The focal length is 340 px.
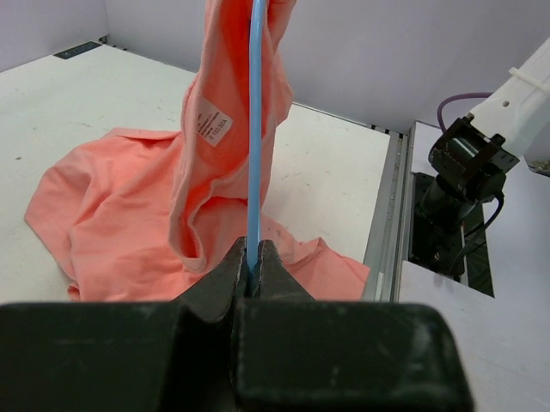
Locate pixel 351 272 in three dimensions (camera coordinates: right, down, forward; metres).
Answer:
(0.100, 0.076, 0.404)

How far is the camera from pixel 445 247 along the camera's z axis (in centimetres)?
45.3

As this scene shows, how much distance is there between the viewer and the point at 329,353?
32 millimetres

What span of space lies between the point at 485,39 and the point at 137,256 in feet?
2.141

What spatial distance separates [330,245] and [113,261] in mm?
255

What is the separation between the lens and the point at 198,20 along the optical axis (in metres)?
0.724

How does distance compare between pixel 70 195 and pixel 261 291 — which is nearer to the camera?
pixel 261 291

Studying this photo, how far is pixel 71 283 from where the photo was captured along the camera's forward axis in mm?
322

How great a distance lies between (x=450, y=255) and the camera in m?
0.445

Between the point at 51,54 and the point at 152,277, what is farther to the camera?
the point at 51,54

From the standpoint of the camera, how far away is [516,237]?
50.7 centimetres

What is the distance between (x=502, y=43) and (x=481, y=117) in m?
0.301

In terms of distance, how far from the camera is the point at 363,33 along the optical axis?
0.631m

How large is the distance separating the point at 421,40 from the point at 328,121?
216 millimetres

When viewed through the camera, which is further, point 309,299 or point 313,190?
point 313,190

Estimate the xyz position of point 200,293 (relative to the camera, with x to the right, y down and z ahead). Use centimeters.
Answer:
(-1.8, 2.2, 8.7)

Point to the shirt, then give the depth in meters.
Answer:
[129, 197], 0.413 meters

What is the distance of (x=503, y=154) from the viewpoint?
37.2 centimetres
